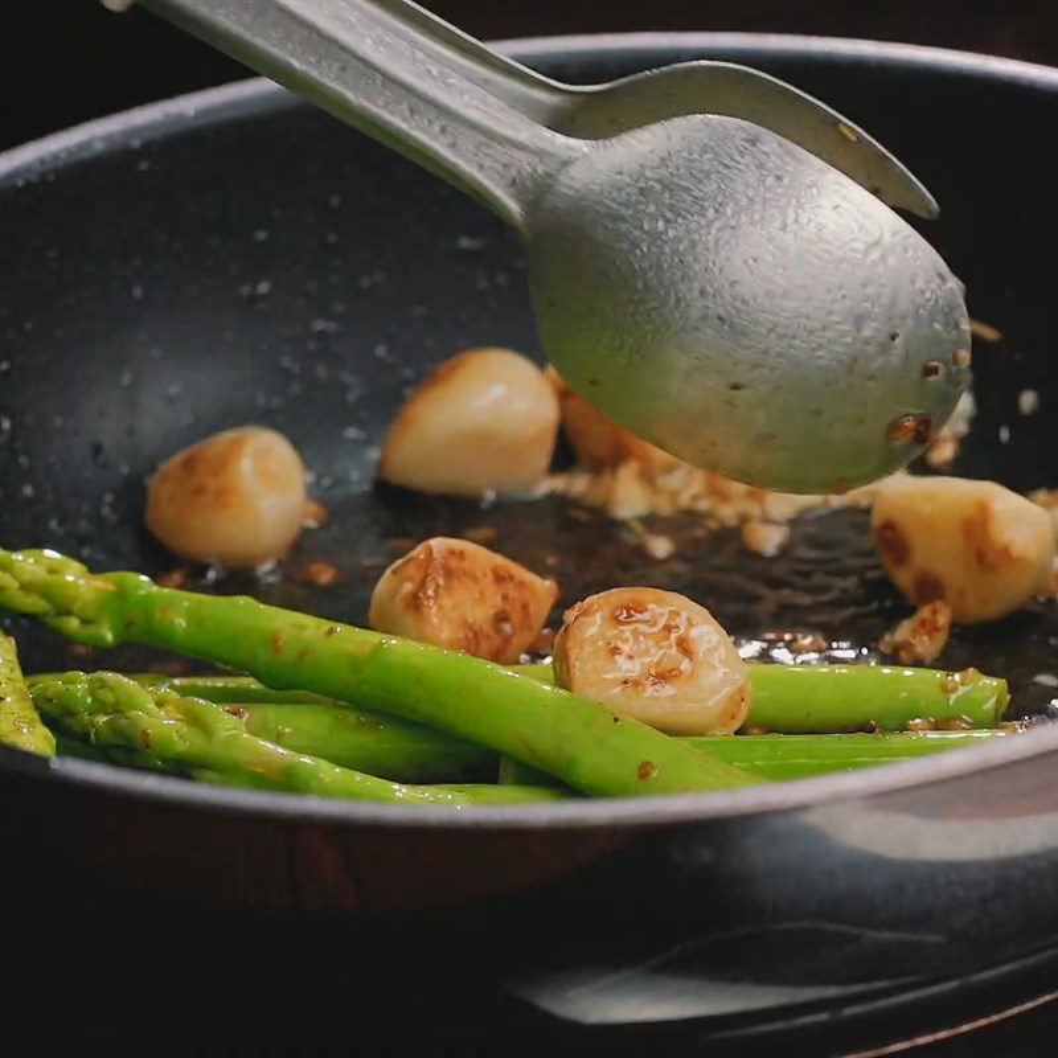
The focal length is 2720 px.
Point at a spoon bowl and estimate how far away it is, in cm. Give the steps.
Location: (745, 306)
Endpoints: (538, 199), (951, 409)
Apparent size = √((951 − 538)² + (409 − 199)²) = 463 px
Real size ≈ 6.3 cm
Depth = focal length × real size / apparent size = 2720 × 6.3 / 463 = 37.0 cm
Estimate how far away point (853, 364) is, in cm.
36.7
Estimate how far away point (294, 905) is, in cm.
30.0
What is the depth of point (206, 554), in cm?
43.1
